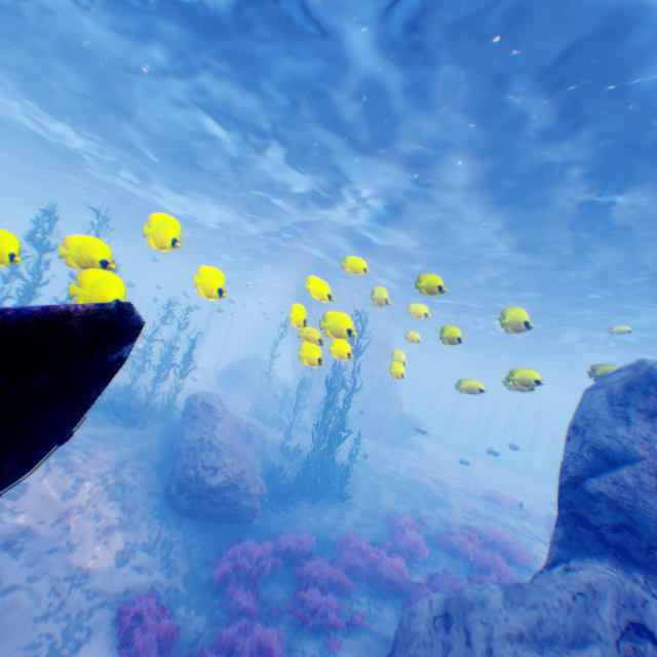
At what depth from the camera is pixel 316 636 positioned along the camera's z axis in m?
8.23

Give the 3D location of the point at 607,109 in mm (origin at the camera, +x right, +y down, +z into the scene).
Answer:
(7066, -5556, 8328)

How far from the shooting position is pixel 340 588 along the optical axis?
957cm

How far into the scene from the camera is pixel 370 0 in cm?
759

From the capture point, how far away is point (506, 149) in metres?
10.5

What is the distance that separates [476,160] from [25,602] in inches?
637

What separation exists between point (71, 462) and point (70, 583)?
3535 millimetres

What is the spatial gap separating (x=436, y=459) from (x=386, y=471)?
11.8 m

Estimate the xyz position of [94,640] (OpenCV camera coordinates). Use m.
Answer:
(-4.56, 6.09, 6.42)

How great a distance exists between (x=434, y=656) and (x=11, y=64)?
2408 centimetres

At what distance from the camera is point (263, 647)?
24.1 ft

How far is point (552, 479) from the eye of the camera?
1570 inches

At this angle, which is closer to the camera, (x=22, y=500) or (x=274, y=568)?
(x=22, y=500)

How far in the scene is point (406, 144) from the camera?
37.9ft

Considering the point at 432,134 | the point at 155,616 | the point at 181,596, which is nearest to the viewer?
the point at 155,616

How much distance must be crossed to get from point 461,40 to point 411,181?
18.5 ft

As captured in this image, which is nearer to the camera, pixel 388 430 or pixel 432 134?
pixel 432 134

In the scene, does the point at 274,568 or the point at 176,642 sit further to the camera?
the point at 274,568

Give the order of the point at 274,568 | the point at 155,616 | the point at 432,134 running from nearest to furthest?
the point at 155,616
the point at 274,568
the point at 432,134

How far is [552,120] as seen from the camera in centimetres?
906

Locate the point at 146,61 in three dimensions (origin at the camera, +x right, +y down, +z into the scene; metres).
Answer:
(-6.36, -9.34, 11.47)

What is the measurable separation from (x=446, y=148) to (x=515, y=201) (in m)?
3.78

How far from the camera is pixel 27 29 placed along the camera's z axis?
11.7 metres
